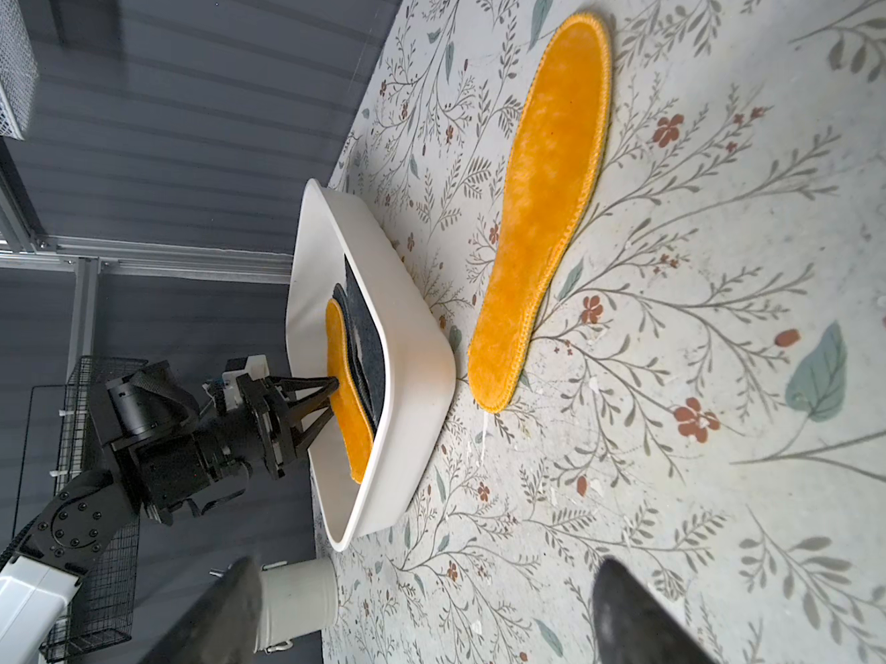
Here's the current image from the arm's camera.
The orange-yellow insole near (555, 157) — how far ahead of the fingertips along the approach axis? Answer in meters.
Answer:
~0.222 meters
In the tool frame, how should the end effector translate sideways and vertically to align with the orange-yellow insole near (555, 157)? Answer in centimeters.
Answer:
7.2 centimeters to the right and 5.2 centimeters up
